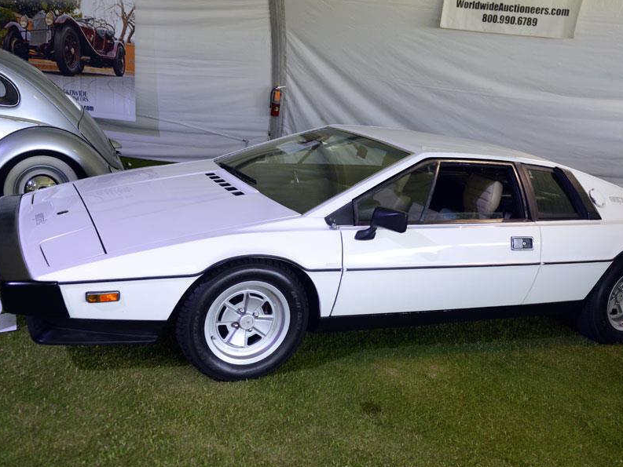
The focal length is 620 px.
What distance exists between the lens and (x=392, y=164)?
11.4 ft

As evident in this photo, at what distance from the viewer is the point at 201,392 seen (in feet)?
9.93

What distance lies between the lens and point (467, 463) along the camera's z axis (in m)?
2.78

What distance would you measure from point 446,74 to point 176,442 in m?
5.68

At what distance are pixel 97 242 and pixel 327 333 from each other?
1554 millimetres

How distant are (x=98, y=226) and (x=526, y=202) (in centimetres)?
244

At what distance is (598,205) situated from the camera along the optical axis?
12.9 feet

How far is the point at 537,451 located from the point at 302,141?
2405 millimetres

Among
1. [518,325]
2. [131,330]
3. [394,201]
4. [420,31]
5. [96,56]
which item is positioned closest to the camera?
[131,330]

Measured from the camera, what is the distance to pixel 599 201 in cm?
395

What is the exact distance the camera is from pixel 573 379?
3.61 metres

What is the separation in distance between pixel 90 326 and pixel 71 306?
0.43ft

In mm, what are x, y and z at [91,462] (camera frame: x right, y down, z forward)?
(-871, 909, 2484)

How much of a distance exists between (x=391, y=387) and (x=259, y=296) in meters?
0.88

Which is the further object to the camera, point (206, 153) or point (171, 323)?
point (206, 153)

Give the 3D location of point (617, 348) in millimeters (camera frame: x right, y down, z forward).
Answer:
(2056, 775, 4083)

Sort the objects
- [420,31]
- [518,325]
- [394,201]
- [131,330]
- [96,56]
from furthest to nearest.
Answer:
[96,56] → [420,31] → [518,325] → [394,201] → [131,330]

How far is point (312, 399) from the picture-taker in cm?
309

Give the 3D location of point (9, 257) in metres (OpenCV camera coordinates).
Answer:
(-1.38, 0.11, 2.85)

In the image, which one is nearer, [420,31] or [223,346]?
[223,346]

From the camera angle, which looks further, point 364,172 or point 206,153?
point 206,153

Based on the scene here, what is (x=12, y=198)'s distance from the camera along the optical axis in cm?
363

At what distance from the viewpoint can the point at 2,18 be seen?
27.6 ft
